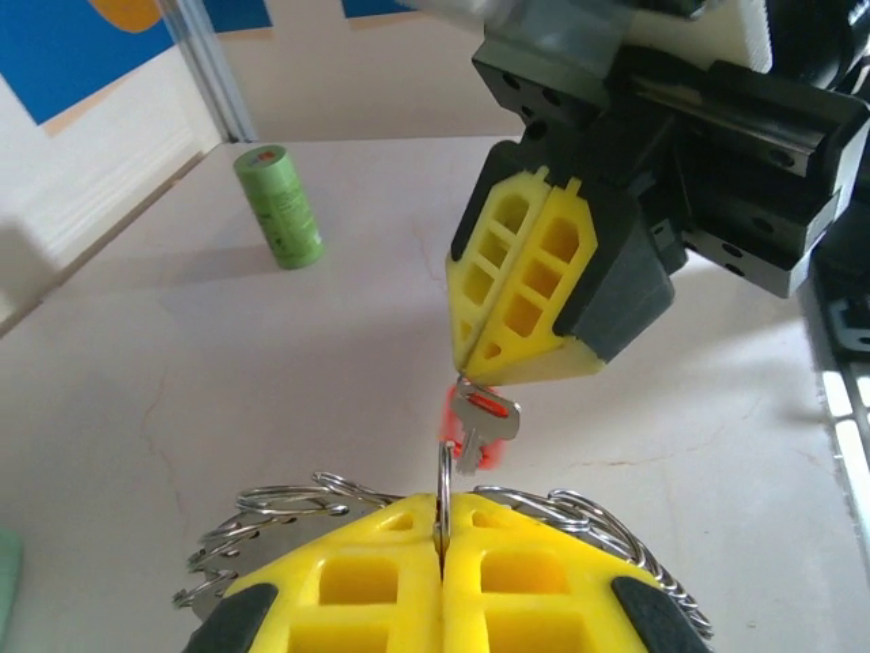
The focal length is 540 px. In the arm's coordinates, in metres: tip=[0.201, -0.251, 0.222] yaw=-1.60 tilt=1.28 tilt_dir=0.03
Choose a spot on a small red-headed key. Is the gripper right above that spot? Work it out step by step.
Small red-headed key: pixel (481, 414)
Spot straight below the gripper: below the picture
Gap right in the picture ≈ 0.003 m
Gap up in the picture ≈ 0.064 m
Picture right, in the arm's axes = (cos(yaw), sin(yaw)) = (cos(-1.60), sin(-1.60)) = (-0.029, -1.000)
Picture up, in the arm's axes = (-sin(yaw), cos(yaw)) = (1.000, -0.029)
Move = gap right · picture right + gap up · picture up = 0.003 · (-0.029, -1.000) + 0.064 · (1.000, -0.029) = (0.064, -0.005) m
Target = tip + move = (0.201, -0.251) + (0.064, -0.005) = (0.265, -0.256) m
Distance to move = √(0.064² + (-0.005)²) = 0.064 m
Lined up (within 0.02 m)? 0.064 ≥ 0.02, so no
